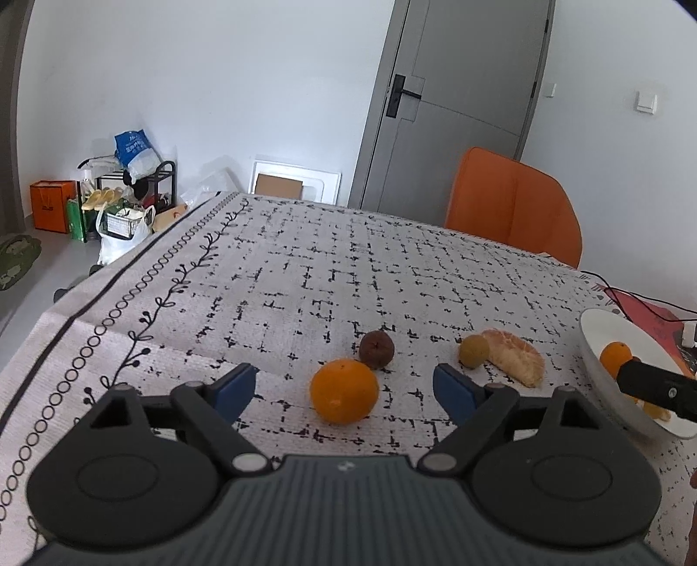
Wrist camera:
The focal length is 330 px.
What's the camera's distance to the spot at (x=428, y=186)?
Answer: Around 165.9 centimeters.
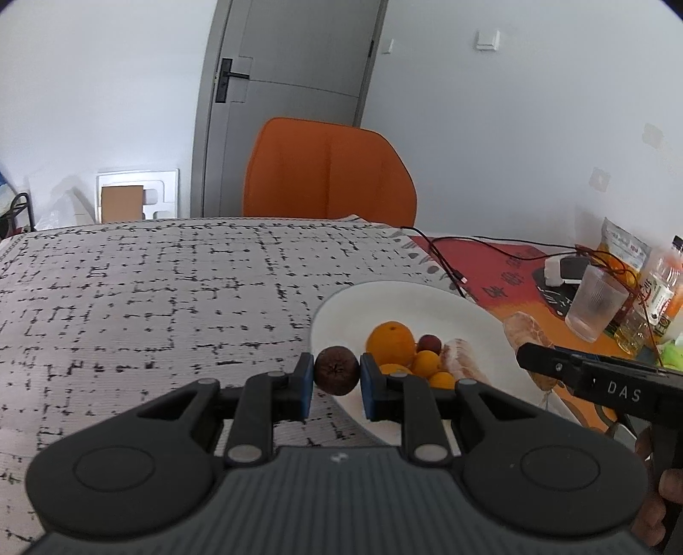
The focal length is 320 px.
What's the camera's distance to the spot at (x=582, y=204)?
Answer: Around 62.6 centimeters.
